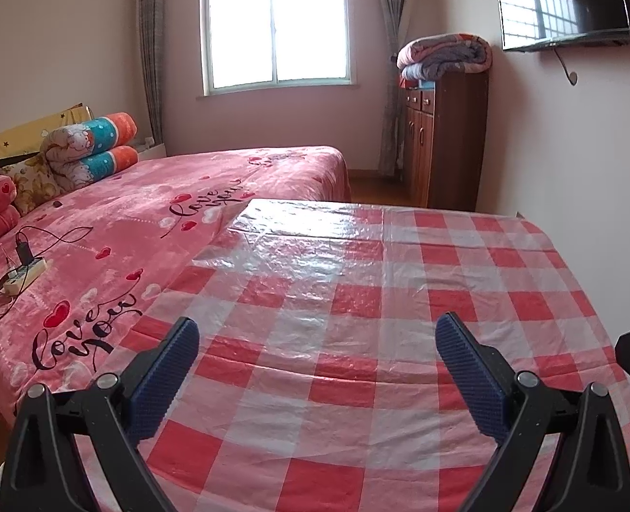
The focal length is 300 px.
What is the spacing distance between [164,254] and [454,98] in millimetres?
1462

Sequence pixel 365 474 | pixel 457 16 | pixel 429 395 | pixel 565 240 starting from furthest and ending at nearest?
pixel 457 16 → pixel 565 240 → pixel 429 395 → pixel 365 474

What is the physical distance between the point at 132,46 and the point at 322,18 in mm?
1973

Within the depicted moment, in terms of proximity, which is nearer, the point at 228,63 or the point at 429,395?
the point at 429,395

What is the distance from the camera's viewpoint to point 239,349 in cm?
28.6

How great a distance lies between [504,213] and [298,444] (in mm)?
1369

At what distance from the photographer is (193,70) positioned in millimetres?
2287

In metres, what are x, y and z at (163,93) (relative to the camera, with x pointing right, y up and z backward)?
(-1.573, 1.642, -2.412)

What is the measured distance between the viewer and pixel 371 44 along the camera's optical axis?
2014mm

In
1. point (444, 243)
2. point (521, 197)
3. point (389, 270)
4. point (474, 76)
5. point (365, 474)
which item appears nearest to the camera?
point (365, 474)

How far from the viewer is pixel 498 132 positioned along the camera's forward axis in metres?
1.15

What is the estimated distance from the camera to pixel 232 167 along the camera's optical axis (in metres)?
1.33

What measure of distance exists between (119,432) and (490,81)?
1.72 m

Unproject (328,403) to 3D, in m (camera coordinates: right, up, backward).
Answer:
(0.012, -0.127, -0.231)

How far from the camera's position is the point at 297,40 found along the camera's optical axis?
2.15 meters

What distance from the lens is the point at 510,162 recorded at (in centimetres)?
107.7

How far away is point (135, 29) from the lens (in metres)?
1.95

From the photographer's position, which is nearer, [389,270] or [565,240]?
[389,270]

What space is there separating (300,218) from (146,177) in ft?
4.03

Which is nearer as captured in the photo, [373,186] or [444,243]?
[444,243]

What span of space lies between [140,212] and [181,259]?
1.419 feet

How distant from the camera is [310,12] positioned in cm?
198.1

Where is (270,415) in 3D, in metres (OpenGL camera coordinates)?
(-0.038, -0.136, -0.223)
